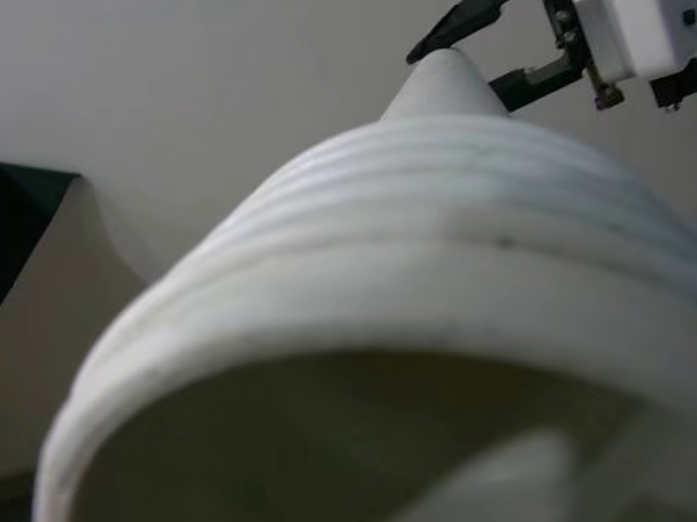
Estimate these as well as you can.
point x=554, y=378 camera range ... 7.5 cm.
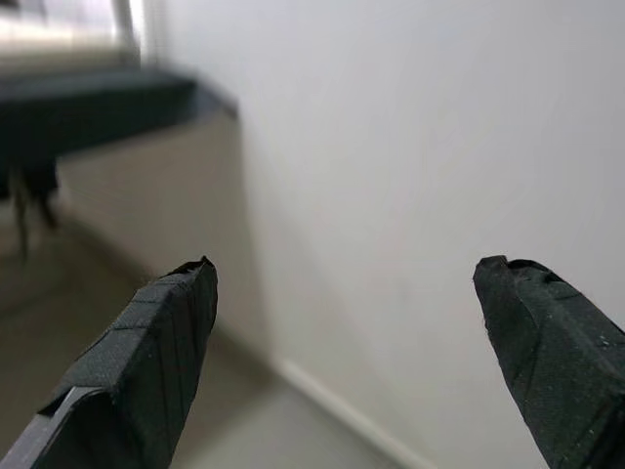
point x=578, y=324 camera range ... 7.0 cm.
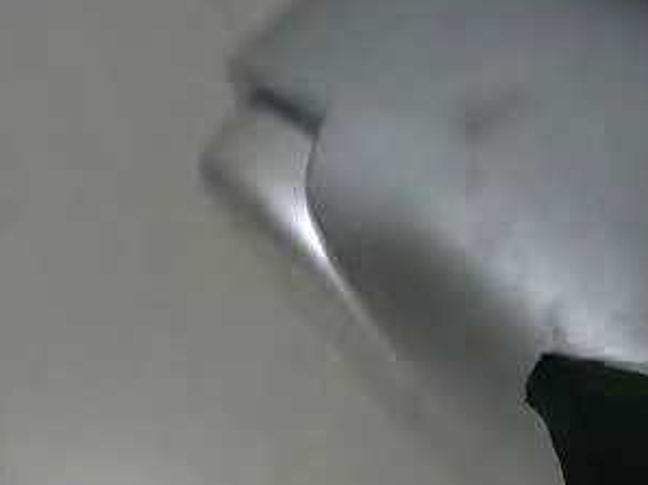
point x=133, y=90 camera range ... 46.8 cm.
